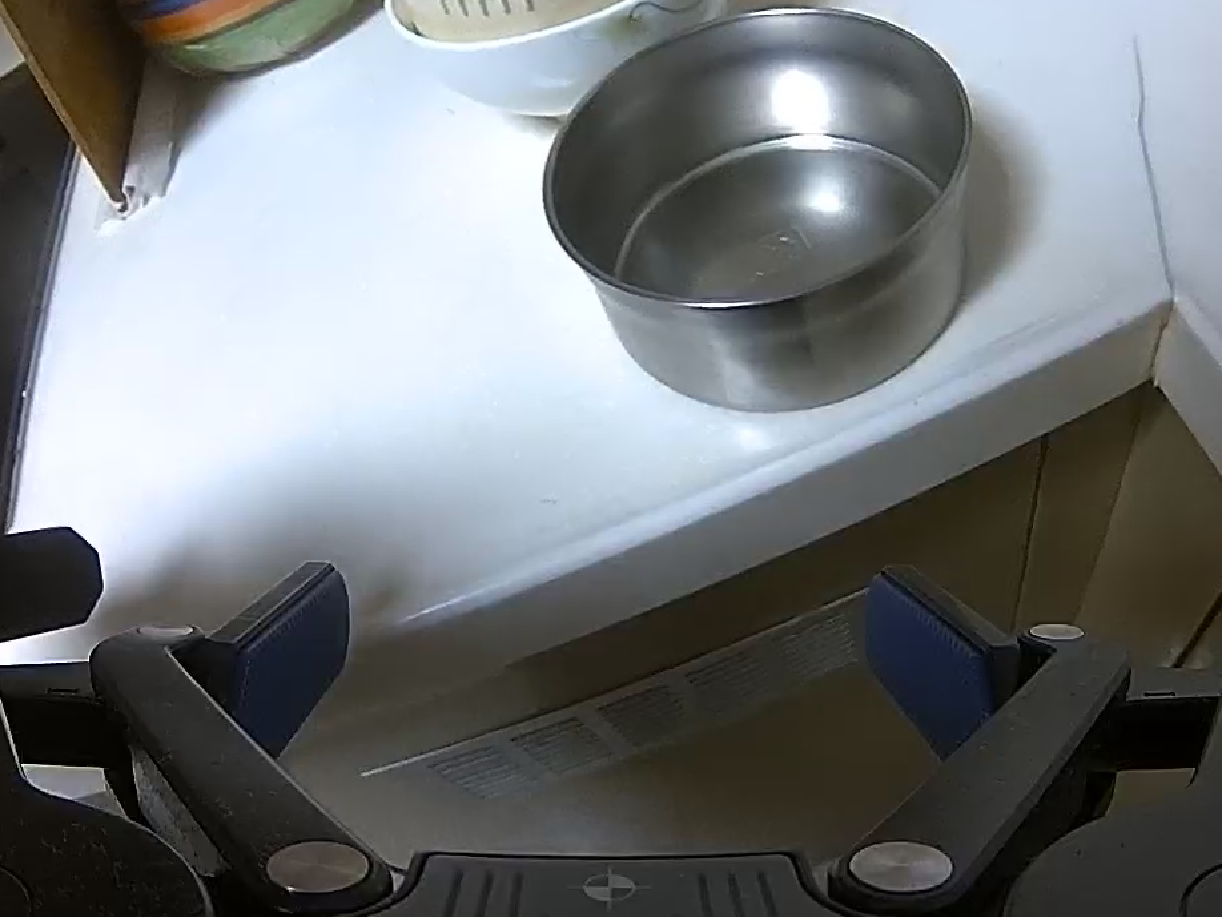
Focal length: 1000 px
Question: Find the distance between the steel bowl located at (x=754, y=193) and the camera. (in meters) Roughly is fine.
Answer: Around 0.30 m.

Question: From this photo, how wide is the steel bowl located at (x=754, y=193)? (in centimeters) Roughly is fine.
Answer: I'd estimate 11 cm.

